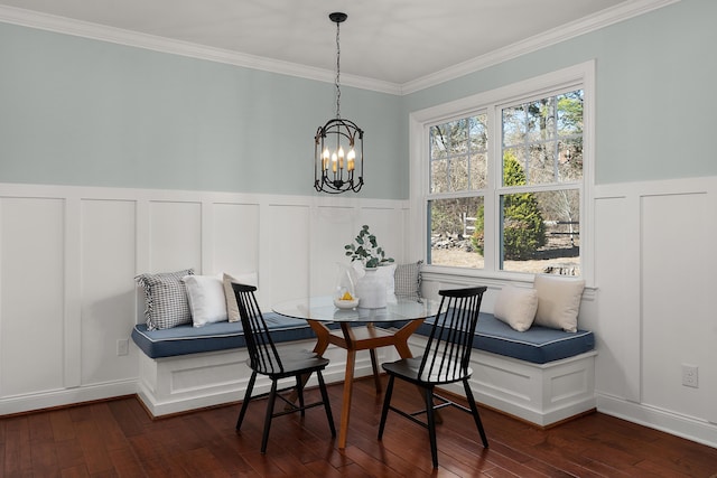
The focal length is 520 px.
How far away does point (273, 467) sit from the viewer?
272cm

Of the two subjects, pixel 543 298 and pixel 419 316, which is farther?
pixel 543 298

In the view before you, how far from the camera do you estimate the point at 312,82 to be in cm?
477

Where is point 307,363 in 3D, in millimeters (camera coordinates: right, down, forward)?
(-305, 744, 3090)

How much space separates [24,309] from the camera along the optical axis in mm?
3562

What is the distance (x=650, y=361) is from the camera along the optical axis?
3.32 m

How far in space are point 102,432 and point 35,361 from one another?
85 cm

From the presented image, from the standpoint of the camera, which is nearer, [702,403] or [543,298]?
[702,403]

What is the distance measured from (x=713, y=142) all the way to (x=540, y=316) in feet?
4.98

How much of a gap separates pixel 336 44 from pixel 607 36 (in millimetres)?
1975

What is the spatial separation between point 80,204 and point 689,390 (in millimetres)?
4230

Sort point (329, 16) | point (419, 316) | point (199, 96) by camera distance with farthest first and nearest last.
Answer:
point (199, 96), point (329, 16), point (419, 316)

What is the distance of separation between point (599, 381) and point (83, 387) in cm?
367

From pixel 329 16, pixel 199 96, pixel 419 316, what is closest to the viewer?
pixel 419 316

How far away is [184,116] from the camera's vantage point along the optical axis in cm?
413

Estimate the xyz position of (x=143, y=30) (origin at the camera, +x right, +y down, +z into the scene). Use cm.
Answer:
(-160, -155, 384)

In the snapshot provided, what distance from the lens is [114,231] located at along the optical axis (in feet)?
12.6

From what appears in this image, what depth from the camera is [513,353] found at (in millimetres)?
3377

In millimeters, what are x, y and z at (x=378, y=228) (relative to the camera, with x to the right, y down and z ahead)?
(196, -101, 5160)

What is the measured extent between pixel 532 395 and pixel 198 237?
2.76 meters

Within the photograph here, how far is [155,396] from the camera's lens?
3.46 metres

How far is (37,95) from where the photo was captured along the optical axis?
11.8ft
